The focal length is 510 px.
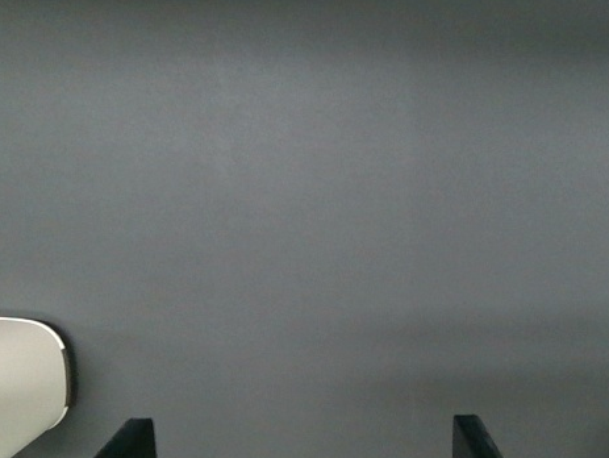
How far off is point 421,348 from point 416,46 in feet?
1.111

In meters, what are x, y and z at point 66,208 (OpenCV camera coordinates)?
(-0.272, -0.023, 0.603)

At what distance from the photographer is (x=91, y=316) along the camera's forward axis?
1.999ft

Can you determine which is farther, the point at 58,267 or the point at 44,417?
the point at 58,267

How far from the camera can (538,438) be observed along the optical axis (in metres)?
0.576

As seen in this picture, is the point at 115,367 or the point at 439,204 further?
the point at 115,367

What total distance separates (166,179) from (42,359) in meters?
0.240

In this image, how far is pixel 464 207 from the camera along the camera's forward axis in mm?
567

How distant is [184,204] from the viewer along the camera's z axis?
1.941ft

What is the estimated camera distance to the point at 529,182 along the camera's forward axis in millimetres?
560

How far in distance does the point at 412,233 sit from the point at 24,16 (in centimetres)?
49.2

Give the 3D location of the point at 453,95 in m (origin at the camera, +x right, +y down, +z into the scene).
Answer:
(0.165, -0.147, 0.561)

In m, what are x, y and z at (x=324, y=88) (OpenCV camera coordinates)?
(0.023, -0.154, 0.571)

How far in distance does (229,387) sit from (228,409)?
0.092 feet

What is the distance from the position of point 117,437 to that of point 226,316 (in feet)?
1.522

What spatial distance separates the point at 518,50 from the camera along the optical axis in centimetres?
55.2

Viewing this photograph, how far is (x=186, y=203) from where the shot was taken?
1.941 feet

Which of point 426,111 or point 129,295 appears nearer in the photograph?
point 426,111

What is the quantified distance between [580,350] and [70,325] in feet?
1.970

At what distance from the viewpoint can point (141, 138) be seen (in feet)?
1.938

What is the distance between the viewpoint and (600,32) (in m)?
0.544
